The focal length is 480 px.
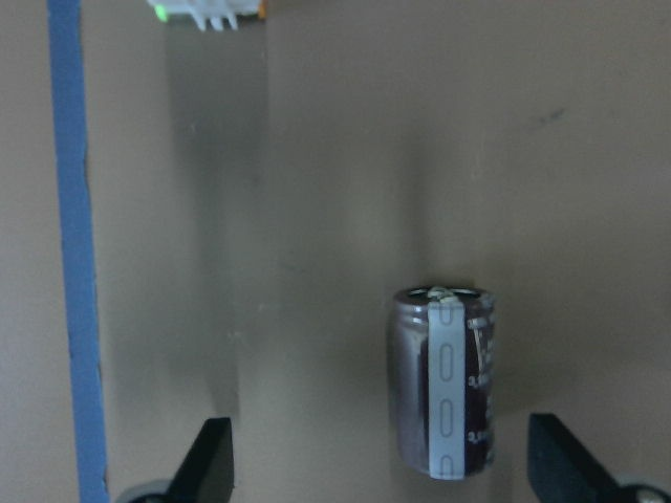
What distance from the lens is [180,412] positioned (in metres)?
0.163

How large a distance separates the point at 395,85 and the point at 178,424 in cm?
13.3

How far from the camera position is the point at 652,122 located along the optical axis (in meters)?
0.161

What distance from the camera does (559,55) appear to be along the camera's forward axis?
0.516ft

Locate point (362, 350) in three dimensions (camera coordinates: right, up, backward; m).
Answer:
(0.007, -0.034, -0.164)

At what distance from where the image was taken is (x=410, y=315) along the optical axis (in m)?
0.144

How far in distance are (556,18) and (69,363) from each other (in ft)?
0.637

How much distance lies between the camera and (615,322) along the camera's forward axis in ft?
0.550

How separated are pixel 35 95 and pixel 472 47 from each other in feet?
0.454

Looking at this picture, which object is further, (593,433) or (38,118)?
(593,433)

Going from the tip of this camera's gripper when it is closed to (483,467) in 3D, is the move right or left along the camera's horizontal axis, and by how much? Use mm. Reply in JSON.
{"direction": "right", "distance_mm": 32}

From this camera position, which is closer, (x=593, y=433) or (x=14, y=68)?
(x=14, y=68)

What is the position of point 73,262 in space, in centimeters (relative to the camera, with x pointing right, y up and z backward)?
(-8.6, -0.4, -15.6)

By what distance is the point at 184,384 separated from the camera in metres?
0.162

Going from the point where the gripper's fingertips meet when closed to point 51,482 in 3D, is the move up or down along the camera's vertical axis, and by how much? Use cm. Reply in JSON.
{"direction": "down", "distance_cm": 2.0}

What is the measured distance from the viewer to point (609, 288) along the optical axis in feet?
0.545

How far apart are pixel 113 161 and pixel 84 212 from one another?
0.019 meters

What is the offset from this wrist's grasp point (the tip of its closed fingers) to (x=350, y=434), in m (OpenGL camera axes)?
(-0.008, -0.005, -0.006)

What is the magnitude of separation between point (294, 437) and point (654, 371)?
0.422ft

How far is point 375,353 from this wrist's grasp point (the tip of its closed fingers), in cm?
2.4

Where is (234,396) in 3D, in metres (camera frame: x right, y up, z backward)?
(-0.036, -0.049, -0.163)

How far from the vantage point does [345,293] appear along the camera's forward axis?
0.162m

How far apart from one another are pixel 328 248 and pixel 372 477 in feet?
0.268

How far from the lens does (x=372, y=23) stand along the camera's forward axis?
0.502 ft
